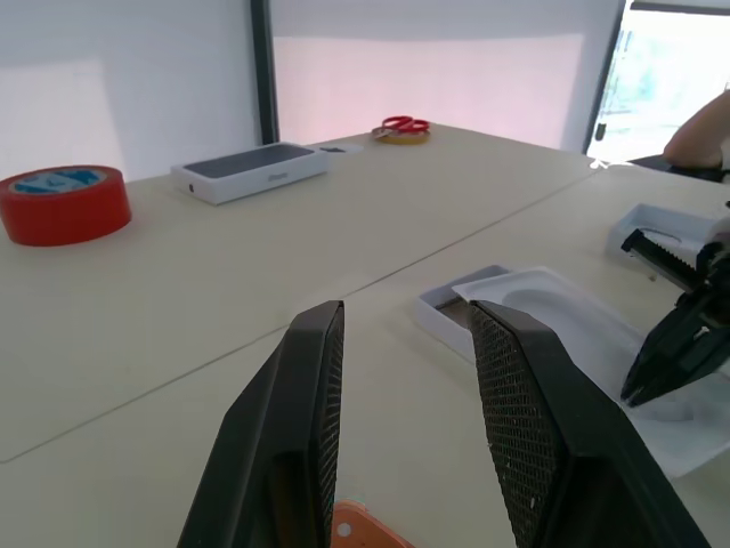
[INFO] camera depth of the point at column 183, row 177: 21.5 inches.
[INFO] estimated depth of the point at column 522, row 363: 2.8 inches.
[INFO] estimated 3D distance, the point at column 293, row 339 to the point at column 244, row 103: 37.3 inches.
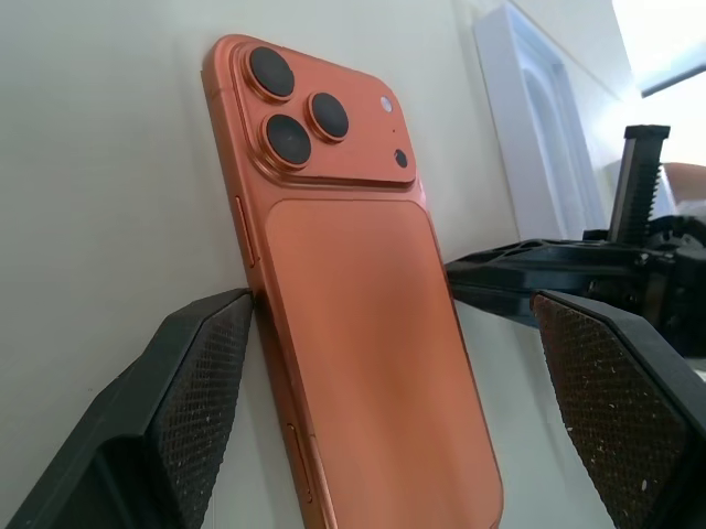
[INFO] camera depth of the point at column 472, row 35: 9.9 inches.
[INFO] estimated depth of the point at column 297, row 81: 4.7 inches.
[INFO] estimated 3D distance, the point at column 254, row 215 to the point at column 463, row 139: 5.7 inches.
